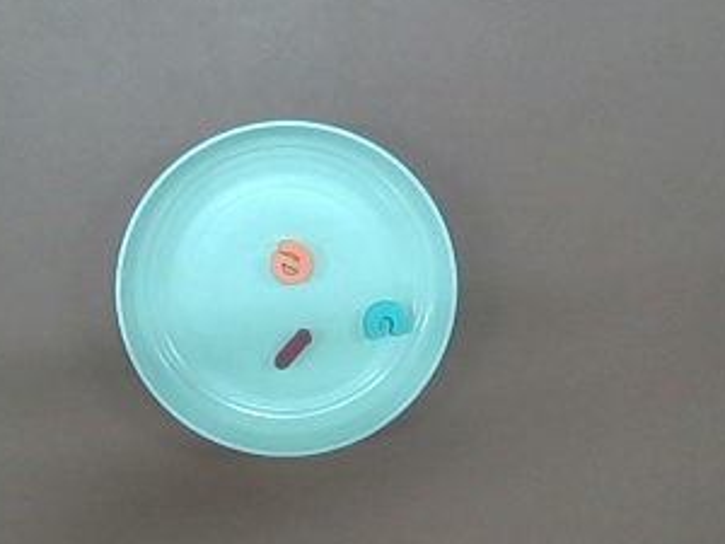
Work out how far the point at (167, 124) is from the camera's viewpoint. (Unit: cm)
The camera is separated from the point at (167, 124) by 54.4 centimetres.
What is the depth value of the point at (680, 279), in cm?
The point at (680, 279) has a depth from the camera of 60.1 centimetres.
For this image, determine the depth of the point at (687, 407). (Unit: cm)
The camera is separated from the point at (687, 407) by 61.4 centimetres.
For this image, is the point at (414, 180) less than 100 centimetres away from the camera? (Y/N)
Y
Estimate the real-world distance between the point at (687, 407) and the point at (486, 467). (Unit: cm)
The segment joining the point at (687, 407) and the point at (486, 467) has a length of 13.7 centimetres.
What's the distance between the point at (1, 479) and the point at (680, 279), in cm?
distance from the point at (1, 479) to the point at (680, 279) is roughly 44.1 centimetres
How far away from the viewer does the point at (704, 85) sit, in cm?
In this image, the depth of the point at (704, 85) is roughly 58.5 centimetres.
